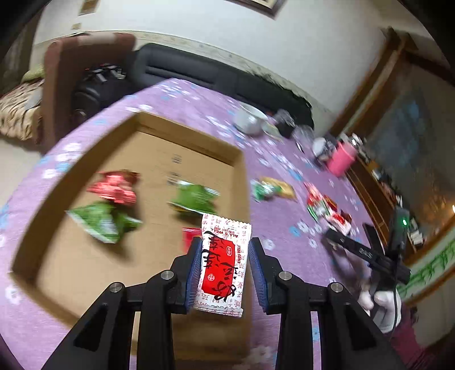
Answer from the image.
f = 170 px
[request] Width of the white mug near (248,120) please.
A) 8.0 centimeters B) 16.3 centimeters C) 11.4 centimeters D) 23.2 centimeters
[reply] A
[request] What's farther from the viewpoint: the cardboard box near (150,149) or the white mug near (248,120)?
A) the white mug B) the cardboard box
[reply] A
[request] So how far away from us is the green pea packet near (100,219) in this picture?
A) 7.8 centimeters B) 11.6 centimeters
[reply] B
